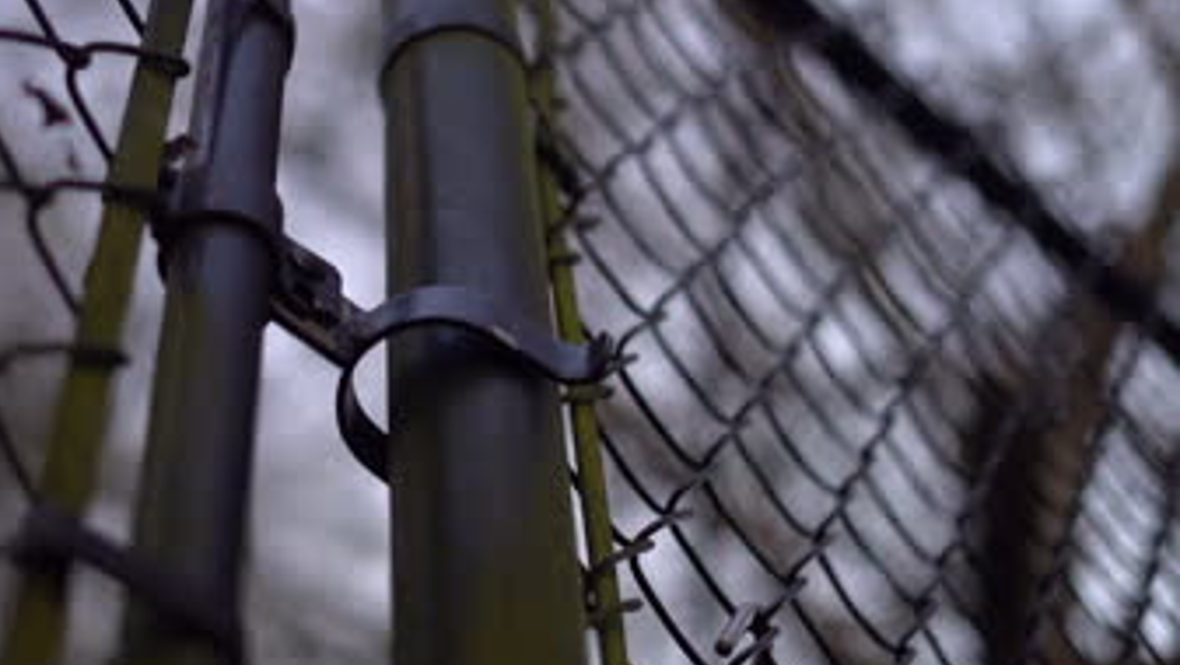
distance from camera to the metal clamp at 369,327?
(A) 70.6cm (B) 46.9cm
A
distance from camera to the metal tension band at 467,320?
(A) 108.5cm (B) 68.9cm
B
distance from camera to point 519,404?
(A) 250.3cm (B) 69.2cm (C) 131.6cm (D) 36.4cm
B
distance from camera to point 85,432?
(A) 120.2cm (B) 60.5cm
B
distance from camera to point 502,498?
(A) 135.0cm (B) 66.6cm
B
